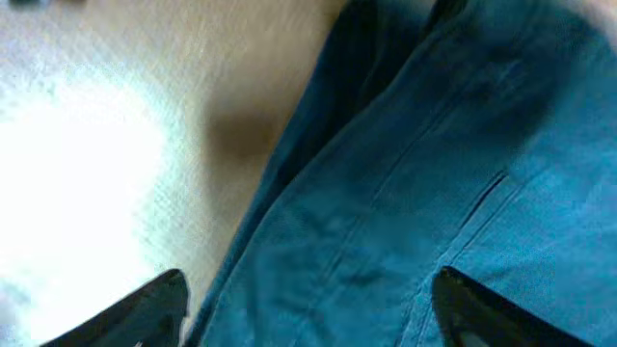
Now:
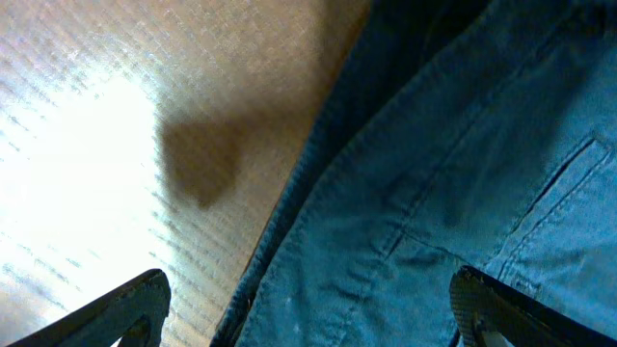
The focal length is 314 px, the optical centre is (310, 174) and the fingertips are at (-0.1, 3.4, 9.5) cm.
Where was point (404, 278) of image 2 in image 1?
[347, 292]
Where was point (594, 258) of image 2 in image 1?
[517, 273]
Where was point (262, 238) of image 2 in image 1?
[227, 255]
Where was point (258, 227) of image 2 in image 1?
[226, 244]
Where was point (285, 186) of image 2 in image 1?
[246, 213]
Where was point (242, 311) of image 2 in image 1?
[203, 321]
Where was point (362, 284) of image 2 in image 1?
[308, 299]
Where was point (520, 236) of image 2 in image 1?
[451, 256]
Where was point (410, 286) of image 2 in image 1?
[352, 300]
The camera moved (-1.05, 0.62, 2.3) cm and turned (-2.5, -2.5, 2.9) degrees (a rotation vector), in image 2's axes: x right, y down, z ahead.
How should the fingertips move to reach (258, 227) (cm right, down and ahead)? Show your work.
Same point in image 1: (226, 244)
Lens distortion: small
Without the rotation = (226, 244) rotated by (2.5, 2.5, -2.9) degrees = (244, 233)
Shift in x = 244 - 258 = -14 px
Pixels from centre = 244 - 310 = -66 px
Depth = (focal length · move right - pixels from centre · move ahead) / shift = (314 · (-1.05) - (-66) · 2.3) / (-14) = (-329.7 - (-151.8)) / (-14) = -177.9 / (-14) = 12.7 cm
Right of the camera = (x - centre x) · depth / focal length = (258 - 310) · 12.7 / 314 = -2.1 cm
Down from the camera = (y - centre y) · depth / focal length = (227 - 174) · 12.7 / 314 = 2.1 cm
From the fingertips = (right, down, depth) - fingertips = (-2.1, 2.1, 12.7) - (-0.1, 3.4, 9.5) = (-2.0, -1.3, 3.2) cm
Would closing now pinch that exact spot? no
